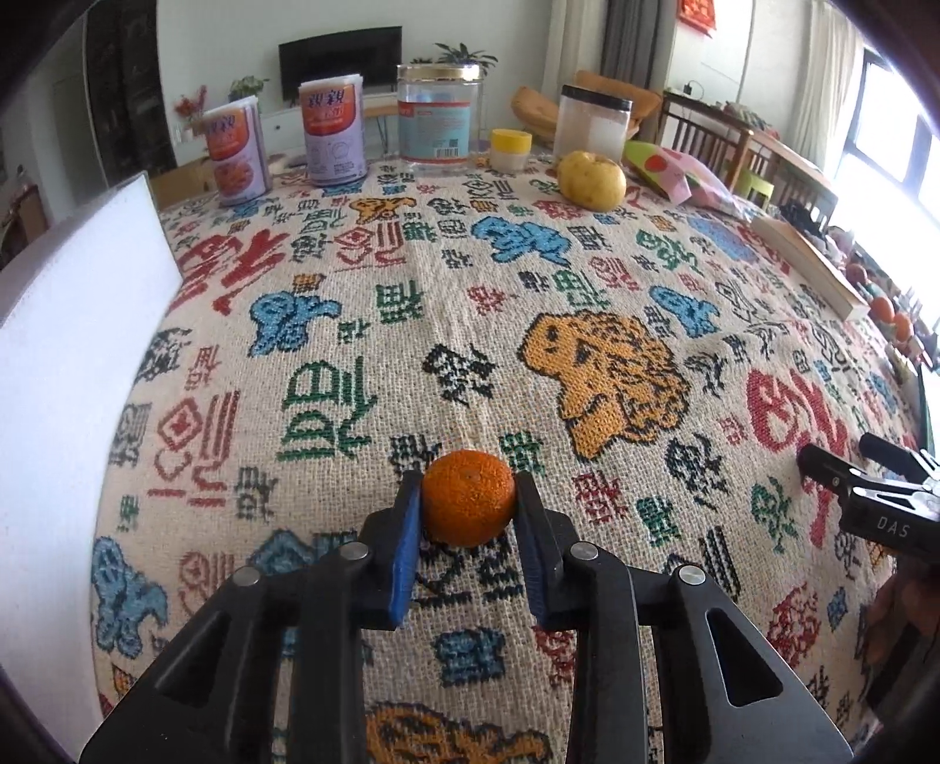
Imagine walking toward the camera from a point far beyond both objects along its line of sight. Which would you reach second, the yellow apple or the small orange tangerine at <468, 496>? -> The small orange tangerine.
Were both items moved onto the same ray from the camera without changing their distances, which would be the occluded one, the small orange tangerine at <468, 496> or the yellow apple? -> The yellow apple.
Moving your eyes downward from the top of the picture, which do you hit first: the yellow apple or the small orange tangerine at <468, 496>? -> The yellow apple.
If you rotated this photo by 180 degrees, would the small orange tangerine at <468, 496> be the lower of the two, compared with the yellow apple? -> No.
